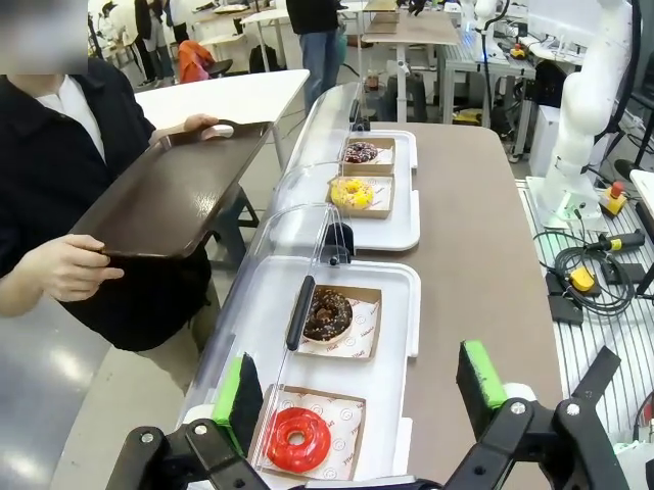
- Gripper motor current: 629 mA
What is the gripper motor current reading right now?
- The gripper motor current is 629 mA.
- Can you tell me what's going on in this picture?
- A robot's green-tipped grippers are near a row of donuts in small boxes on white trays with clear covers, while a person stands alongside holding a brown tray.
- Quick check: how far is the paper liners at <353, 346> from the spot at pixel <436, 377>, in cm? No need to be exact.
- roughly 14 cm
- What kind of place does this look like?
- It looks like a busy robotics lab or workshop, with tables, cables and a white robot arm.
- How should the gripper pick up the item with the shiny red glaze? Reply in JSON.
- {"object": "red glazed donut", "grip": "gentle, on the sides", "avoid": "squeezing hard or smearing the glaze", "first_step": "make sure the clear cover is out of the way"}
